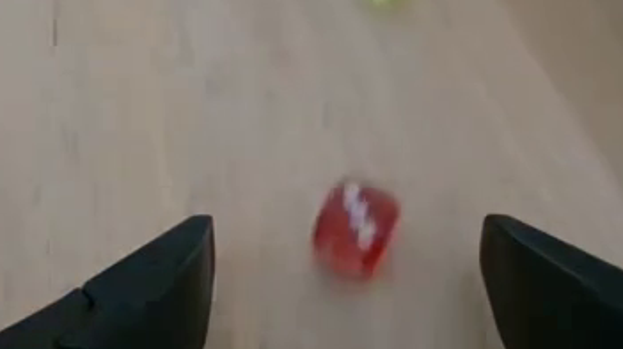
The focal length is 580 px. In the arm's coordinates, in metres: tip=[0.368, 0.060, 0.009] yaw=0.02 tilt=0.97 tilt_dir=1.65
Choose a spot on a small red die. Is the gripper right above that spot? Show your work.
Small red die: pixel (355, 220)
Spot straight below the gripper: (347, 258)
Offset right in the image ~ 0.002 m
Offset up in the image ~ 0.008 m
Image right, in the arm's axes = (cos(yaw), sin(yaw)) = (cos(0.02), sin(0.02)) = (1.000, 0.020)
Image up, in the arm's axes = (-sin(yaw), cos(yaw)) = (-0.020, 1.000)
Move = offset right * image right + offset up * image up = 0.002 * (1.000, 0.020) + 0.008 * (-0.020, 1.000) = (0.002, 0.008) m
Goal = tip + move = (0.368, 0.060) + (0.002, 0.008) = (0.370, 0.068) m
Distance to move = sqrt(0.002**2 + 0.008**2) = 0.008 m
Lined up (within 0.02 m)? 0.008 < 0.02, so yes
